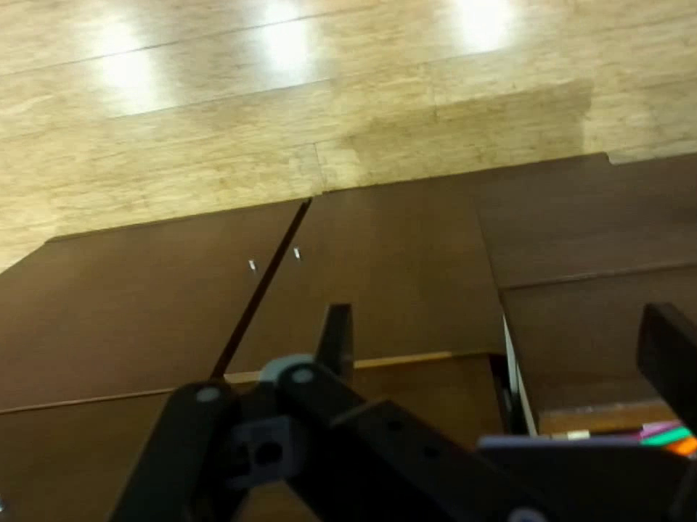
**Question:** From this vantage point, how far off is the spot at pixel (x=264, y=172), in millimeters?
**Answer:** 1336 mm.

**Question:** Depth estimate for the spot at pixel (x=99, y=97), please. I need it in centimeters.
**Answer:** 128.9 cm.

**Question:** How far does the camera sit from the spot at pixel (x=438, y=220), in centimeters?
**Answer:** 105.1 cm.

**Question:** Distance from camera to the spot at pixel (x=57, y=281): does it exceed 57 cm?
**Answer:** Yep.

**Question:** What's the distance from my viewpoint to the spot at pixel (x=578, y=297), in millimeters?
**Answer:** 327 mm.

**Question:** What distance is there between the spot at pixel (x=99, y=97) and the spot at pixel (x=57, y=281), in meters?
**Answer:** 0.436 m.

